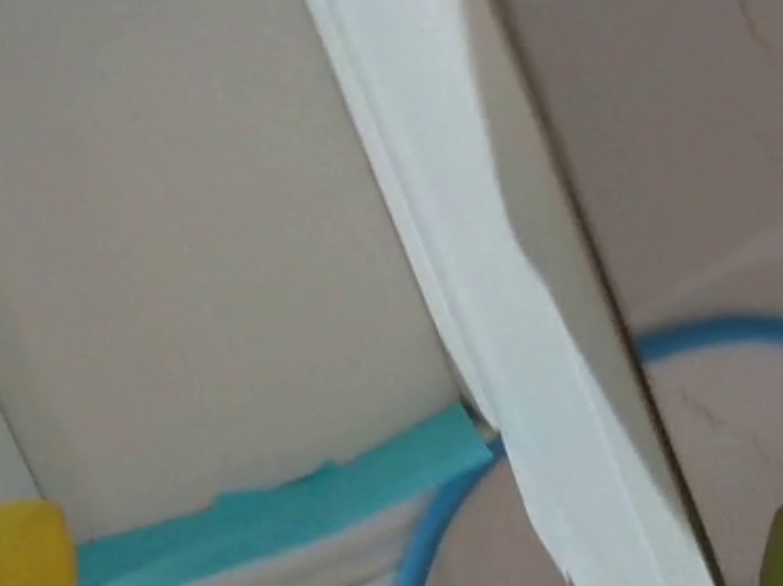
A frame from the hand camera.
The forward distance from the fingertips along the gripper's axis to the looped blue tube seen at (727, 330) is 155 mm.
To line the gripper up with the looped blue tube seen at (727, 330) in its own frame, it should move 99 mm right and 68 mm down.
